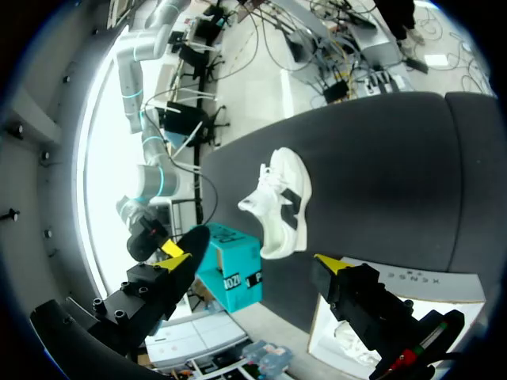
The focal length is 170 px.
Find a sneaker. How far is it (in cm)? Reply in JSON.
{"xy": [281, 201], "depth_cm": 39.6}
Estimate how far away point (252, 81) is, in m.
1.798
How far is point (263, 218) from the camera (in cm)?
43.1
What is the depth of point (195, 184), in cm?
326.8
